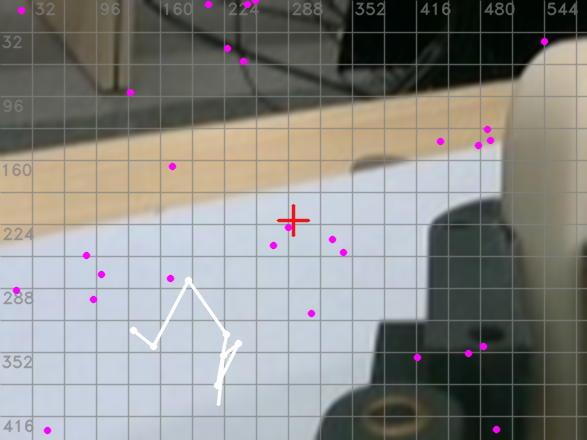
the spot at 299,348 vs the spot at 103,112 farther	The spot at 103,112.
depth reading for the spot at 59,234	41.2 cm.
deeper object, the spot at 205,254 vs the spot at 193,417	The spot at 205,254.
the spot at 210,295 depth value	39.0 cm.
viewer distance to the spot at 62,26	195.4 cm.
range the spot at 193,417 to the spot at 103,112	149.7 cm.
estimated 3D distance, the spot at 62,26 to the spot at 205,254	165.3 cm.
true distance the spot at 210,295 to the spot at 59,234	7.4 cm.
